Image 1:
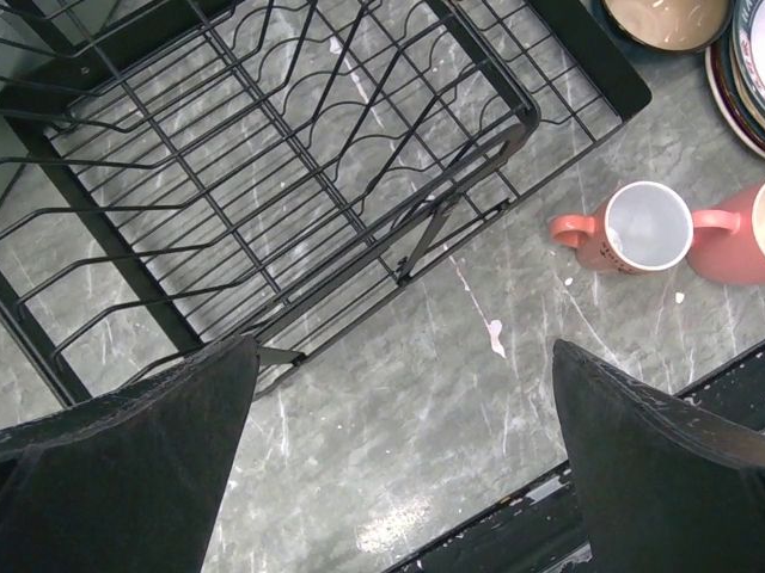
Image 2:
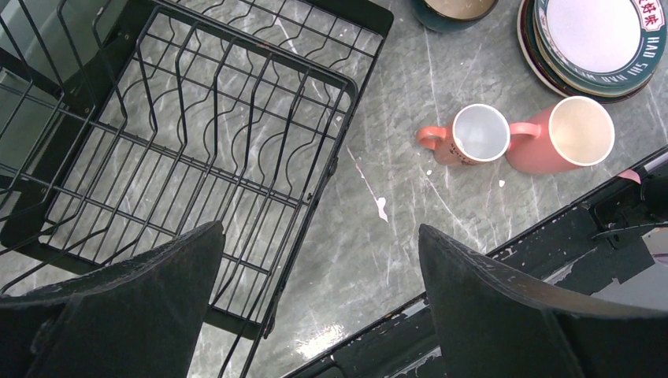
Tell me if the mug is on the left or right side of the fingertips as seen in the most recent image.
right

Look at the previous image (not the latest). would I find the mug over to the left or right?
right

